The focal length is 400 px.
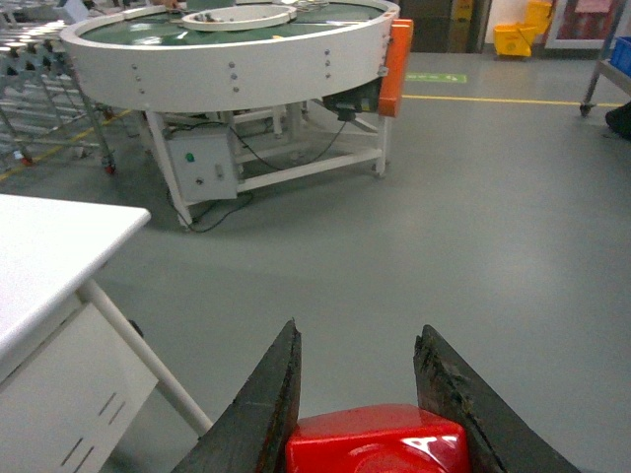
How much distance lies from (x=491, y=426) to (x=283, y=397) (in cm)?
3.6

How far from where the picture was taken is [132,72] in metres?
1.532

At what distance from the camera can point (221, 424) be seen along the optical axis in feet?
0.219

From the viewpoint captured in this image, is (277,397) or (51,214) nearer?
(277,397)

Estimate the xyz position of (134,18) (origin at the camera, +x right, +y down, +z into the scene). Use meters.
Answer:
(-1.143, -1.398, 2.401)

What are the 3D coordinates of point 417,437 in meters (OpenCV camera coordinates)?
(0.018, 0.035, 0.073)

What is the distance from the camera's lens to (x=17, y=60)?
6.340ft

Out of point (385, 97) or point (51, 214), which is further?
point (385, 97)

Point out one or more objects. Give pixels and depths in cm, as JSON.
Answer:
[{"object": "red block", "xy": [376, 444], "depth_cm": 6.7}]

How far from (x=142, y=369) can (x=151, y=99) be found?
1.149 metres

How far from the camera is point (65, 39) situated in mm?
1685

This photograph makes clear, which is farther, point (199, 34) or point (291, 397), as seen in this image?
point (199, 34)

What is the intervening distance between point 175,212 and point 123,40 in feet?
2.770

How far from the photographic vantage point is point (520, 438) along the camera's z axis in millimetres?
65

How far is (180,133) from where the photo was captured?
173.2cm

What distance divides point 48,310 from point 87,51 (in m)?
1.490

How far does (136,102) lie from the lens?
1604 millimetres

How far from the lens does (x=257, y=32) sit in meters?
1.854
